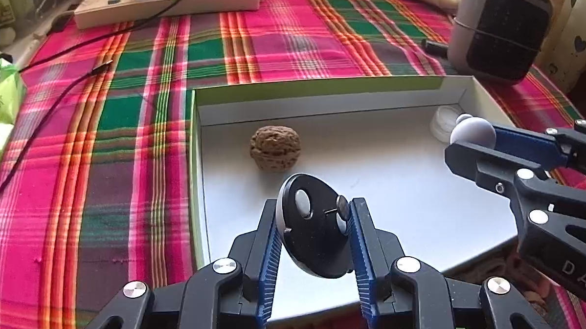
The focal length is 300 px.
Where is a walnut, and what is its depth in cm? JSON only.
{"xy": [274, 150], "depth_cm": 17.5}
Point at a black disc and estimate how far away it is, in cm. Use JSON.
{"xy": [312, 238], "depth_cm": 10.1}
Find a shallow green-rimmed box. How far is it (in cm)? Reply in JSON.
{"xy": [367, 139], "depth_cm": 22.3}
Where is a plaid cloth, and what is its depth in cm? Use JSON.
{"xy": [89, 216], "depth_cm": 14.6}
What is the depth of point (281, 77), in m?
0.262
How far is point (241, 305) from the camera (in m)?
0.067
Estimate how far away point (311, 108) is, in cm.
22.7
